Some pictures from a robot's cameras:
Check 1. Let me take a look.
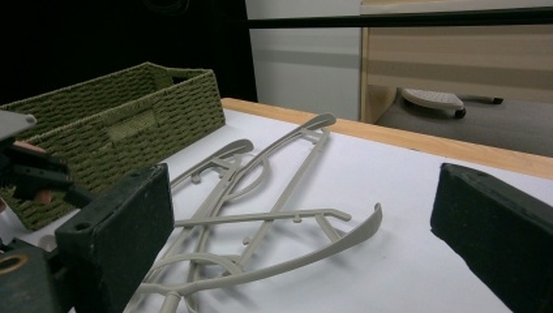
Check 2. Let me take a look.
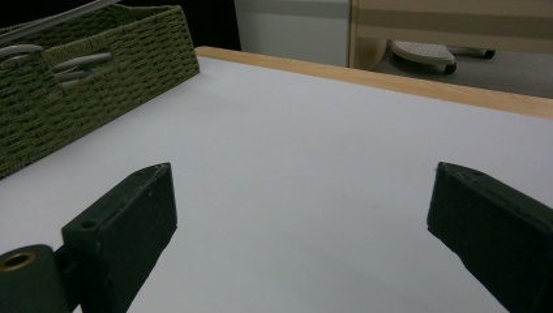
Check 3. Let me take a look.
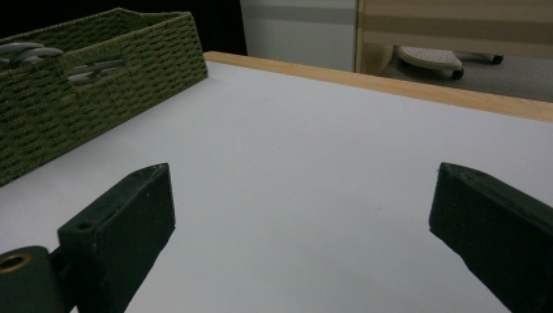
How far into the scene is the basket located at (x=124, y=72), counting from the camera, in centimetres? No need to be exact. 43 cm
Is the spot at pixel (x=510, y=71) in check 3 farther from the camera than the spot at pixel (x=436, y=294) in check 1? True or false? true
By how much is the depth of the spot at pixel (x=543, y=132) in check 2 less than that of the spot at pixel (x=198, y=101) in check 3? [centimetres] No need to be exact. 17 cm
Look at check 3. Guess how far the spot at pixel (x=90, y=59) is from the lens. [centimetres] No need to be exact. 39 cm
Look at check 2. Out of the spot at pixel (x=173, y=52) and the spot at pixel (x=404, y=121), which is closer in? the spot at pixel (x=404, y=121)
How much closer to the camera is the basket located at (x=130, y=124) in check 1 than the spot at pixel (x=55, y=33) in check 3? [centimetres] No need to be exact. 9 cm
